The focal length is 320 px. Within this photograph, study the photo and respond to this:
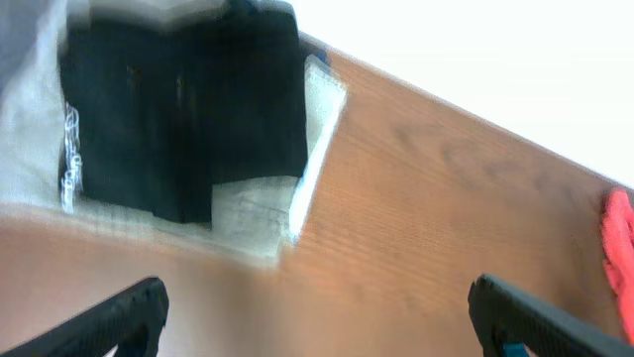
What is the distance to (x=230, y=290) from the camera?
36.3 cm

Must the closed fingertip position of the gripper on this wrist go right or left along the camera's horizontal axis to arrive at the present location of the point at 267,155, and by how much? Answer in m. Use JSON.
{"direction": "left", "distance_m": 0.049}

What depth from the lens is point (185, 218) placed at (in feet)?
1.016

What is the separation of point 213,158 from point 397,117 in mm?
322

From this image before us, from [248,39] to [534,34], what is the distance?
334mm

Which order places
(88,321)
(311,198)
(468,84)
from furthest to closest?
(468,84) → (311,198) → (88,321)

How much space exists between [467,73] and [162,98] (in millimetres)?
417

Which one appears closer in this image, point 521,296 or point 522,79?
point 521,296

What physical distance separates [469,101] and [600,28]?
206 mm

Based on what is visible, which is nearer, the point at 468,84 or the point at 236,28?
the point at 236,28

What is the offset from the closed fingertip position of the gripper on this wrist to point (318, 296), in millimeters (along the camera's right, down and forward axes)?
(0, 113, 309)

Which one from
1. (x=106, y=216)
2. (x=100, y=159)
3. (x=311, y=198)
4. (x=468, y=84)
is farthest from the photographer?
(x=468, y=84)

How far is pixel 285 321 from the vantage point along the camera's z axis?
0.381 meters

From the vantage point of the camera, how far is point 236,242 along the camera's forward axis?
32.9cm

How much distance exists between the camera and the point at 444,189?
527 millimetres

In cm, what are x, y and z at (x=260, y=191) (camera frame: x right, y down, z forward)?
(-6.2, 1.3, 33.6)

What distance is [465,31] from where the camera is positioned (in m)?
0.397

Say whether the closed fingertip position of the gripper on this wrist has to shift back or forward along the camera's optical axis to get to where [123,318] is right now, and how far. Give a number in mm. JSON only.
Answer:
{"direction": "back", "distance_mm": 20}

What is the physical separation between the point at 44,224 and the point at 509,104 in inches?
25.38

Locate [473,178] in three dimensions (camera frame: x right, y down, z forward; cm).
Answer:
(26.9, -0.2, 56.1)

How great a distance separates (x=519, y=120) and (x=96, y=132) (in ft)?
2.059

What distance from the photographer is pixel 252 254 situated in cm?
37.3

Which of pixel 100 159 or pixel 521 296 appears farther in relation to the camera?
pixel 100 159

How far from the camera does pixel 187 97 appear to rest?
28.0 centimetres

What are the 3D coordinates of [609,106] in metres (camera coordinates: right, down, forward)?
(0.434, -0.109, 0.476)

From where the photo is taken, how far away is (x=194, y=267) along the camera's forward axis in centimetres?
35.1

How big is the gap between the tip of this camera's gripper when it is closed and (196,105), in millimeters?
238
